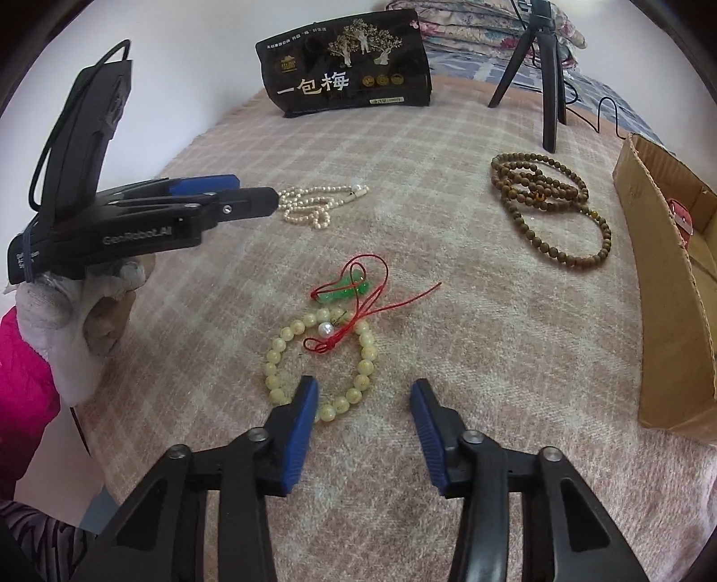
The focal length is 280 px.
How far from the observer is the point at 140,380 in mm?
155

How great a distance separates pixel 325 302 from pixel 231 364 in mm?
66

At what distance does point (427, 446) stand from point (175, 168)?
0.512 meters

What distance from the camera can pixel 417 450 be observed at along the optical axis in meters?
0.109

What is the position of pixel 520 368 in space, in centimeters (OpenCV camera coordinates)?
(7.7, 2.8, 11.6)

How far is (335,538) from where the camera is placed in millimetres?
93

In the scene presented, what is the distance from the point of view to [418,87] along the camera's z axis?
26.3cm

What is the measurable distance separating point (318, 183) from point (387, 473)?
8.51 inches

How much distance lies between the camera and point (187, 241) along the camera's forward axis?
103 mm

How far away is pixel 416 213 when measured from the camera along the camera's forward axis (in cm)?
17.6

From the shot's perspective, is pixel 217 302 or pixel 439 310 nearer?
pixel 439 310

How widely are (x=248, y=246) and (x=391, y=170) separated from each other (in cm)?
13.0

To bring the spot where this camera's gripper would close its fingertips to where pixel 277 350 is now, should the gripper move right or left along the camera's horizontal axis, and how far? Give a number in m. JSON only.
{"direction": "left", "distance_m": 0.046}

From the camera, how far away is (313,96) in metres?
0.302

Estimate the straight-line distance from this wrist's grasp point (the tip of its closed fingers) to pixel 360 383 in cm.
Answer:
0.6

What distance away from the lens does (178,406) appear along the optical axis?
139 millimetres

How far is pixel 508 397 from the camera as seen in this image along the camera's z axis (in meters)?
0.111

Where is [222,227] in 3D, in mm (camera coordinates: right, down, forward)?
(-122, -74, 214)

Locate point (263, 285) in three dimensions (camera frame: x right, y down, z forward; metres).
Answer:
(-0.062, -0.017, 0.170)

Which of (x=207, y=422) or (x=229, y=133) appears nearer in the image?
(x=207, y=422)

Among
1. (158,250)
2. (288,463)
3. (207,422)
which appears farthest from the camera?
(207,422)

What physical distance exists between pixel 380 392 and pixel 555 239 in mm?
149

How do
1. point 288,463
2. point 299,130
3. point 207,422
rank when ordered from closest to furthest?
point 288,463 < point 207,422 < point 299,130

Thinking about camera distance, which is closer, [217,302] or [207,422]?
[207,422]

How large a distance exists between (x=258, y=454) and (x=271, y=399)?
0.064 m

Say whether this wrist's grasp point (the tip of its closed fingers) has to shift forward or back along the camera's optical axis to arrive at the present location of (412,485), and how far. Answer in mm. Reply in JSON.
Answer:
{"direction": "back", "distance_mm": 28}

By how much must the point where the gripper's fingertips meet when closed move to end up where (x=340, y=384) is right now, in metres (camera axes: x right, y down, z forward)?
(-0.011, -0.001, 0.001)
